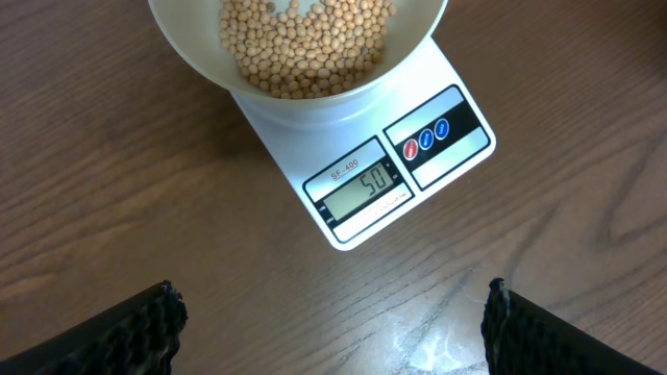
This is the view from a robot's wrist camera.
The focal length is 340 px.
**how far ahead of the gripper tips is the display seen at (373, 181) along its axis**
15.9 cm more.

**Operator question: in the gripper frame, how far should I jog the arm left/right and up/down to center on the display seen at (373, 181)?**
It's 2.9 cm right and 3.5 cm down in the gripper's frame.

